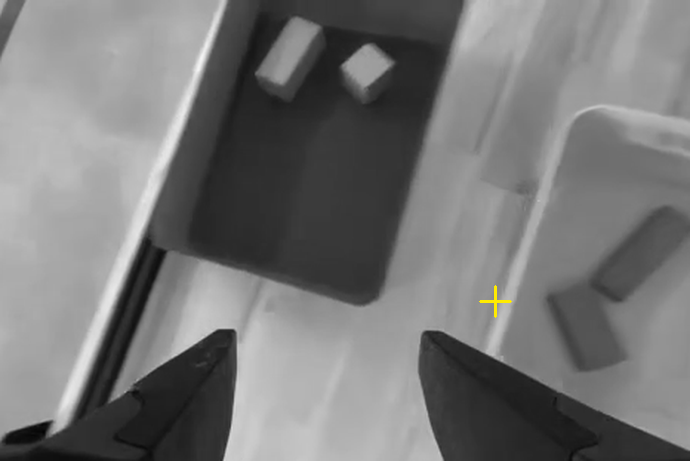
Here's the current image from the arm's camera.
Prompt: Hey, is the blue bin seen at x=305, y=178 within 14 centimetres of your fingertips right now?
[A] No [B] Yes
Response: [A]

